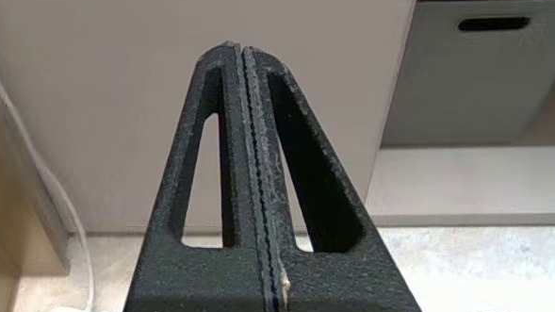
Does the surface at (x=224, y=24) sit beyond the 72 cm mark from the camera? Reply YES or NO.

NO.

